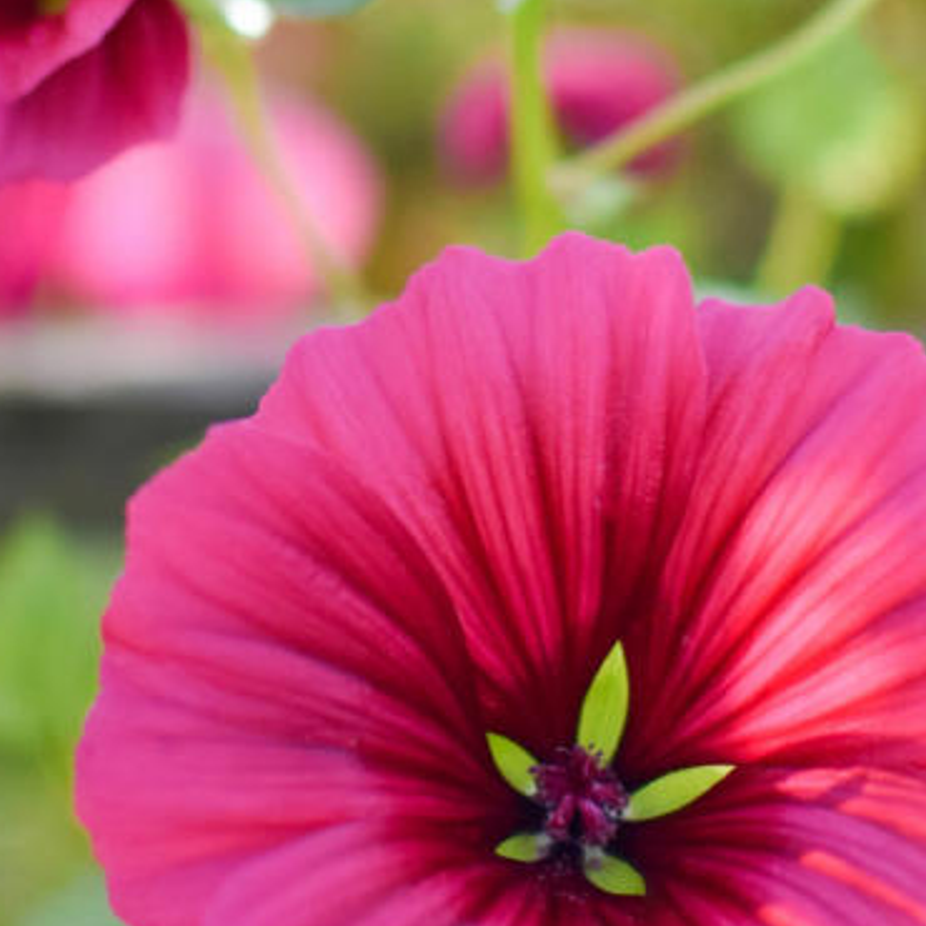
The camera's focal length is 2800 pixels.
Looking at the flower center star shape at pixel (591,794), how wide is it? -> Around 2.1 cm.
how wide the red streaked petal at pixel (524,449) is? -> Around 4.0 cm.
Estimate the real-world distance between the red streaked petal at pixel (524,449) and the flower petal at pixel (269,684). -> Around 2.8 cm.
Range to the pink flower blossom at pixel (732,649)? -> Around 23.1 cm.
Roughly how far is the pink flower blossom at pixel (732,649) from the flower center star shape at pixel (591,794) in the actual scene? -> Around 1.9 cm.
